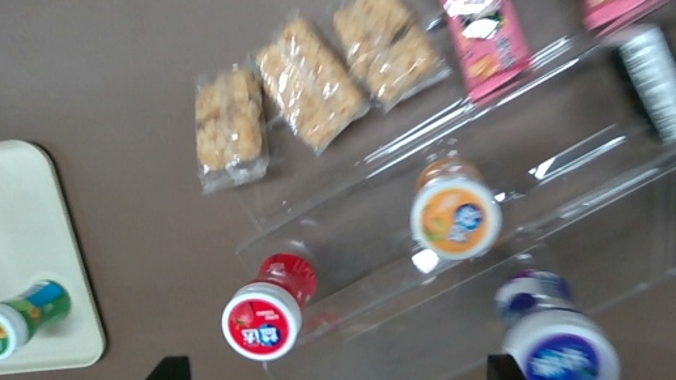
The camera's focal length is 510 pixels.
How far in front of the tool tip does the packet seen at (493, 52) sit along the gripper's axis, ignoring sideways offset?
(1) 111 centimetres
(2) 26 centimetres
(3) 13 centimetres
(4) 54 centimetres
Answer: 2
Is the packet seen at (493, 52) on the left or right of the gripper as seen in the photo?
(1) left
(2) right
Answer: 2
